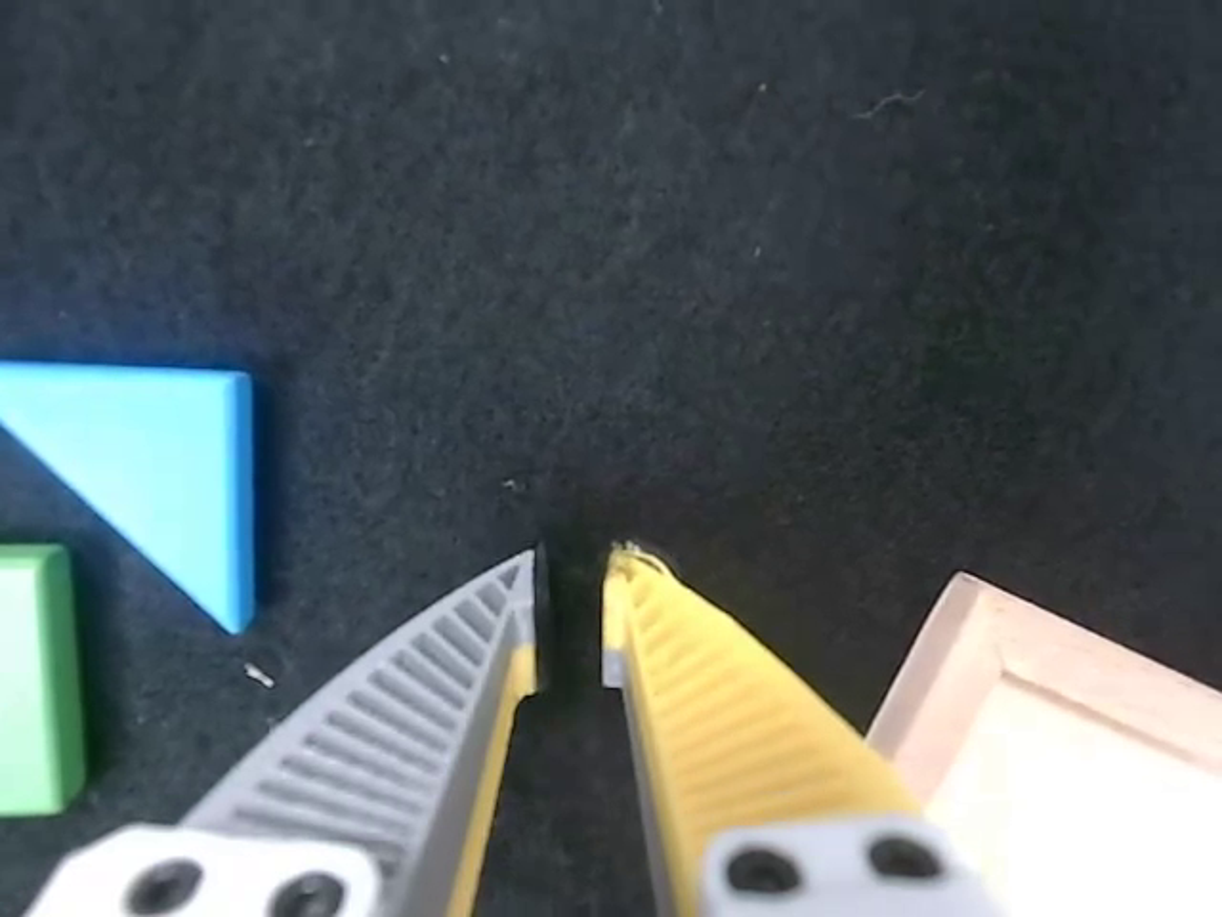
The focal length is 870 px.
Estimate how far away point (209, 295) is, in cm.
11.5
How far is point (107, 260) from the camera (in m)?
0.11
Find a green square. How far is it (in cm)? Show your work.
Pixel: (41, 679)
Edge pixels: (42, 547), (42, 814)
Span in the image = 814 - 547 = 267 px
Actual span ~ 3.6 cm
Depth = focal length * actual span / span in the image = 870 * 3.6 / 267 = 11.7 cm
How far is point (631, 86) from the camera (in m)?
0.12
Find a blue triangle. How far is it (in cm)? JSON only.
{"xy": [149, 444], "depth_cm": 11.0}
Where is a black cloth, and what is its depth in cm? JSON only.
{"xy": [821, 297], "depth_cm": 12.4}
